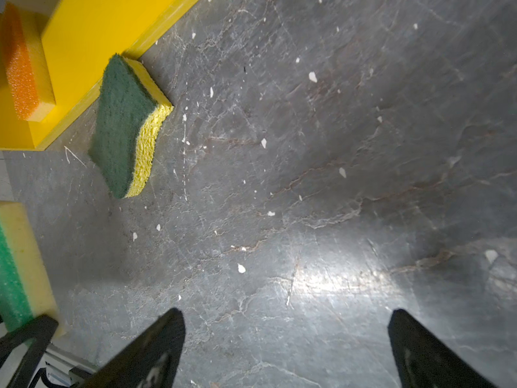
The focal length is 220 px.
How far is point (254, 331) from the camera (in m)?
0.182
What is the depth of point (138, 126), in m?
0.190
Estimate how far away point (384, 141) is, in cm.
11.8
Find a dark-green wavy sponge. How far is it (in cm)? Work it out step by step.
Position in the image: (121, 127)
Edge pixels: (106, 182), (145, 70)
Span in pixels = √((145 - 106)² + (182 - 70)²) = 119 px
Physical span ≈ 11.6 cm
Depth = focal length × physical span / span in pixels = 220 × 11.6 / 119 = 21.4 cm
